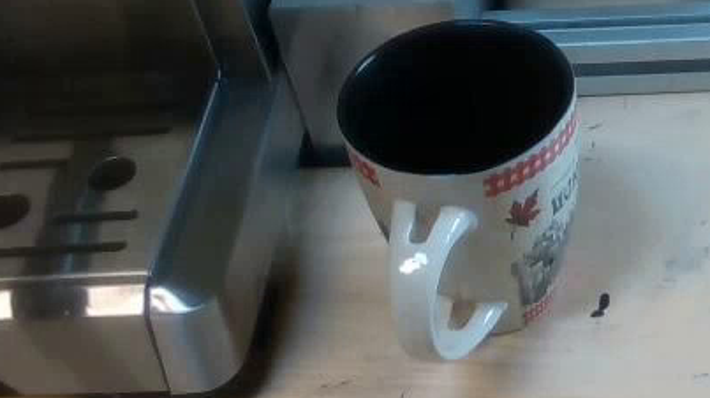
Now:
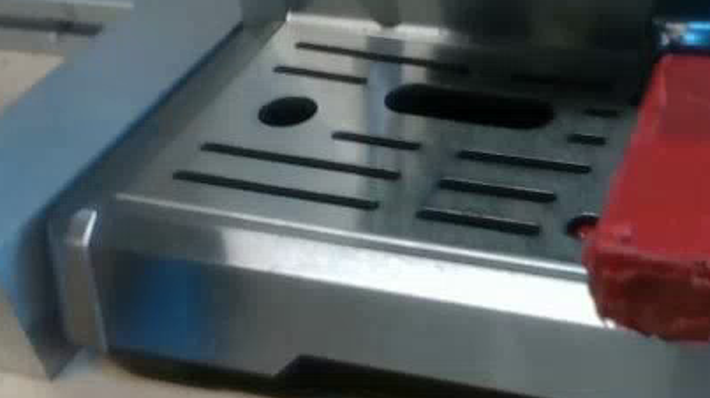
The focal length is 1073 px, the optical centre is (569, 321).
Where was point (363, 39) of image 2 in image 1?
out of view
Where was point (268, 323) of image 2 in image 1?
out of view
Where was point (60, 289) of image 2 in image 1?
out of view
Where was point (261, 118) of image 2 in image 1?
out of view
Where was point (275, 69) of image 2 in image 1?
out of view
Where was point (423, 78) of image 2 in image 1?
out of view
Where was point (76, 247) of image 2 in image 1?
out of view
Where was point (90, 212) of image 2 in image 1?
out of view
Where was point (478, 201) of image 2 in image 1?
out of view
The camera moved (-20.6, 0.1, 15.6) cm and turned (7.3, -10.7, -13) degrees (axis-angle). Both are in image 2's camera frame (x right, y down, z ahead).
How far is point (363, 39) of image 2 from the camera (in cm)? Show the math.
Same point in image 1: out of view, so can't triangulate
Depth ≈ 38.3 cm
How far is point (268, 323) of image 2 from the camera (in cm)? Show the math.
Same point in image 1: out of view, so can't triangulate
Depth ≈ 30.9 cm
